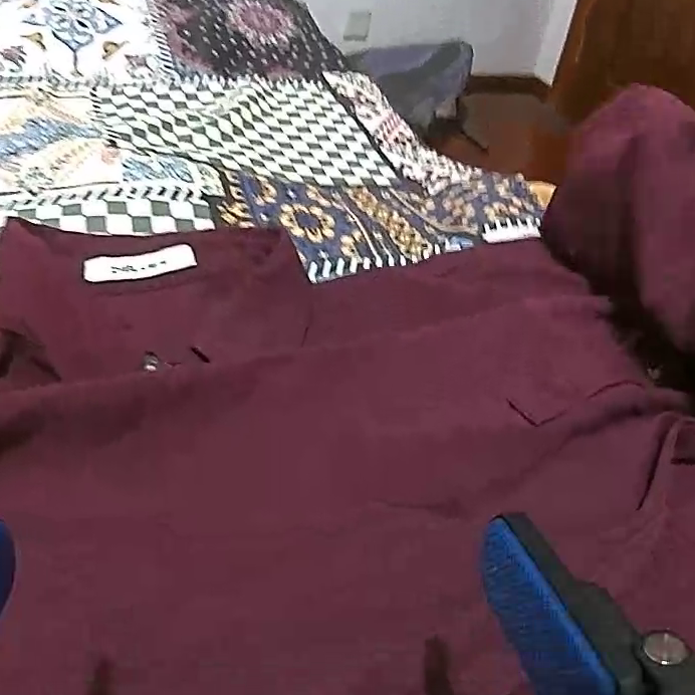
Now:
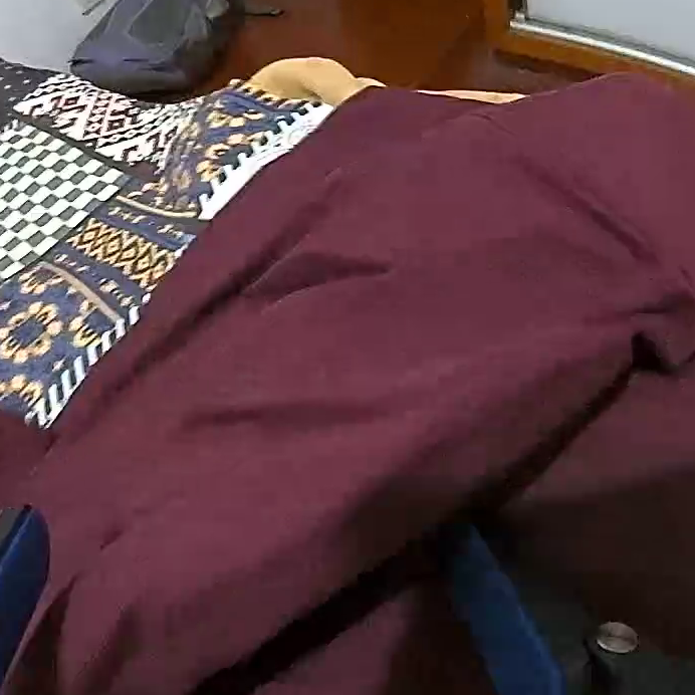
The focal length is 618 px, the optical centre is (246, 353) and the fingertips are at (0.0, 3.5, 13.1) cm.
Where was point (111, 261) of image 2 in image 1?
[380, 222]
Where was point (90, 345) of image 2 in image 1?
[354, 259]
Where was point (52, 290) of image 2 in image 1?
[333, 209]
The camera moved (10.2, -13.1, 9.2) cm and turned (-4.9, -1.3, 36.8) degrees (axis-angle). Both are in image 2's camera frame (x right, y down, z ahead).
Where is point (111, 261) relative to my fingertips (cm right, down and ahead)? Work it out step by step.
In image 1: (380, 222)
Lens distortion: small
Corrected for the turn = (380, 222) rotated by (4.9, 1.3, -36.8) degrees = (272, 108)
Shift in x = 272 - 111 = 161 px
Pixels from centre = 272 - 246 = 26 px
Depth = (focal length × move right - pixels from centre × move ahead) / shift = (618 × 10.2 - 26 × 9.2) / 161 = (6303.6 - 239.2) / 161 = 6064.4 / 161 = 37.7 cm
Right of the camera ≈ -8.4 cm
Down from the camera ≈ -5.7 cm
From the fingertips = (right, down, depth) - fingertips = (-8.4, -5.7, 37.7) - (0.0, 3.5, 13.1) = (-8.4, -9.2, 24.6) cm
Between the fingers? no
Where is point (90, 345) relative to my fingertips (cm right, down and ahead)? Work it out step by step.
In image 1: (354, 259)
Lens distortion: small
Corrected for the turn = (354, 259) rotated by (4.9, 1.3, -36.8) degrees = (273, 155)
Shift in y = 155 - 345 = -190 px
Pixels from centre = 155 - 353 = -198 px
Depth = (focal length × move down - pixels from centre × move ahead) / shift = (618 × (-13.1) - (-198) × 9.2) / (-190) = (-8095.8 - (-1821.6)) / (-190) = -6274.2 / (-190) = 33.0 cm
Right of the camera = (x - centre x) × depth / focal length = (90 - 246) × 33.0 / 618 = -8.3 cm
Down from the camera = (y - centre y) × depth / focal length = (345 - 353) × 33.0 / 618 = -0.4 cm
From the fingertips = (right, down, depth) - fingertips = (-8.3, -0.4, 33.0) - (0.0, 3.5, 13.1) = (-8.3, -3.9, 19.9) cm
Between the fingers? no
